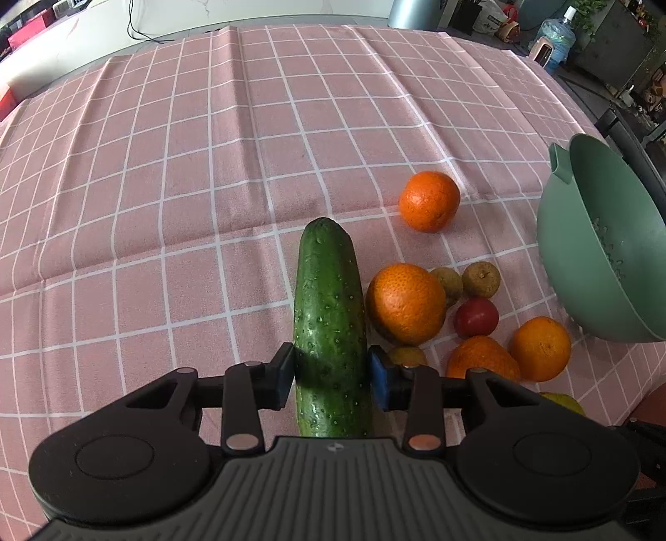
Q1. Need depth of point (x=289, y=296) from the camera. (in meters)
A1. Point (x=289, y=296) appears at a camera distance of 0.184 m.

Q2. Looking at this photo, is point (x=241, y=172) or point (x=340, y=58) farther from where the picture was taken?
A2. Of the two, point (x=241, y=172) and point (x=340, y=58), the farther is point (x=340, y=58).

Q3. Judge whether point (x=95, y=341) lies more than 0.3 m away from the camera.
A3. No

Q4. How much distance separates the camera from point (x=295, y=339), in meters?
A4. The camera is separated from point (x=295, y=339) by 0.142 m.

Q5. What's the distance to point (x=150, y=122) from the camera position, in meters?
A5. The distance from the camera to point (x=150, y=122) comes out to 0.223 m.

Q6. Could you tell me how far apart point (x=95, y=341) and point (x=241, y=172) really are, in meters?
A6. The actual distance between point (x=95, y=341) and point (x=241, y=172) is close to 0.156 m.

